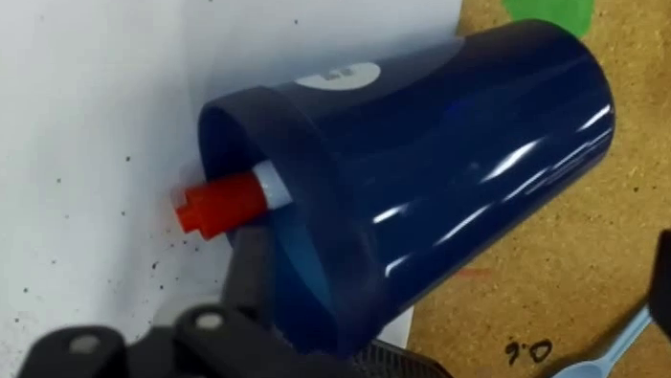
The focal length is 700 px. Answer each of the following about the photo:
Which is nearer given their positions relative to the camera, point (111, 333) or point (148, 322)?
point (111, 333)

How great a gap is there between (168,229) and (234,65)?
0.194 ft

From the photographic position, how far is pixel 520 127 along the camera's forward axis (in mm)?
207

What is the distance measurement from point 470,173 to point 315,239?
5.1 cm

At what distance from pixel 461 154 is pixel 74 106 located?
0.379 ft

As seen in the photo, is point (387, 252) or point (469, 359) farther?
point (469, 359)

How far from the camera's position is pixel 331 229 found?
17.4cm

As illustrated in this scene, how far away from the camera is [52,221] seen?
219mm

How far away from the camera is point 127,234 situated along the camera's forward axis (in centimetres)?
23.2

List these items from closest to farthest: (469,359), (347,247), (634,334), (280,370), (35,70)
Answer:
(280,370) → (347,247) → (35,70) → (469,359) → (634,334)

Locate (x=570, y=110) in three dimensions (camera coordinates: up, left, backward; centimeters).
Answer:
(2.5, -7.3, -21.8)

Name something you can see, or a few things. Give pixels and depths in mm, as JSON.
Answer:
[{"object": "marker", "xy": [225, 204], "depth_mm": 215}, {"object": "speckled white sheet", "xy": [59, 11], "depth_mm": 199}]

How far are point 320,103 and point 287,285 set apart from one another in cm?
5.9

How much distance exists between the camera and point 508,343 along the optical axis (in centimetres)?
33.1

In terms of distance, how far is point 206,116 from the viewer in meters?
0.20

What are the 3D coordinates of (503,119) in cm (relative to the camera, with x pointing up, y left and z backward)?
(2.0, -4.9, -20.5)

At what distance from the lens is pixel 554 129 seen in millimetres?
214

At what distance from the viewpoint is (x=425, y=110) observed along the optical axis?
19.5cm
